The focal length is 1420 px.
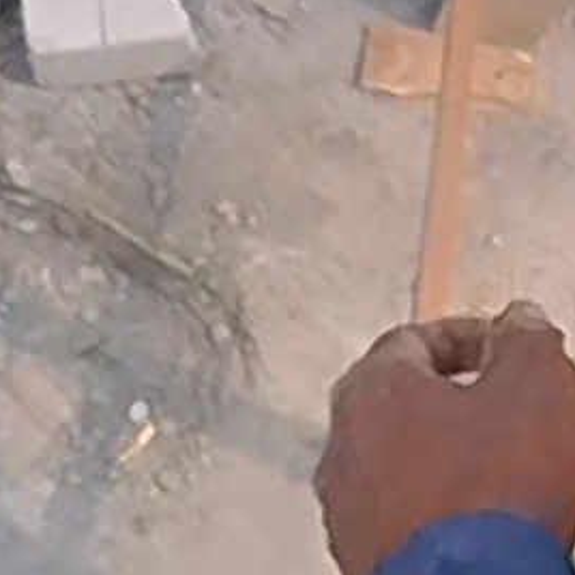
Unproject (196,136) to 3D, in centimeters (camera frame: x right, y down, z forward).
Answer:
(-8.6, -14.3, 133.0)

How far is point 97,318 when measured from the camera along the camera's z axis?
1.22 meters

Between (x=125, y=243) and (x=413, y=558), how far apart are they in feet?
2.97

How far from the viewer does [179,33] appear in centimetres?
129.2

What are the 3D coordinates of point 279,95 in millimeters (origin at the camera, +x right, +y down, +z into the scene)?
(-7, -186, 1367)

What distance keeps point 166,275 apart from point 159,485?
0.611ft

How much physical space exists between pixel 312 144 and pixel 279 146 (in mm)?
31

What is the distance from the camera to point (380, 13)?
4.671 feet

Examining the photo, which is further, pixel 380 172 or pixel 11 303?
pixel 380 172

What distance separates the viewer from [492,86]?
1.39 meters

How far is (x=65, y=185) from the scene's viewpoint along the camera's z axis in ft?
4.12

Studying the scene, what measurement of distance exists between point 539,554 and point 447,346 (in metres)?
0.13

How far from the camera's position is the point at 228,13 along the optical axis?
140.0cm

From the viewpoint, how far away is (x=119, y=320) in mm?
1224

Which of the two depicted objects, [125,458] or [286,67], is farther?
[286,67]

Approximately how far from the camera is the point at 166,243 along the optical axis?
1.26 m

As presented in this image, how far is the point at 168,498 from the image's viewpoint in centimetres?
117.6

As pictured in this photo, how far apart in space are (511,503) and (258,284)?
919mm

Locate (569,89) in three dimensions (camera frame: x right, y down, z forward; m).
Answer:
(0.276, -0.195, 1.407)

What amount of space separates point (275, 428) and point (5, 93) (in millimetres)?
399
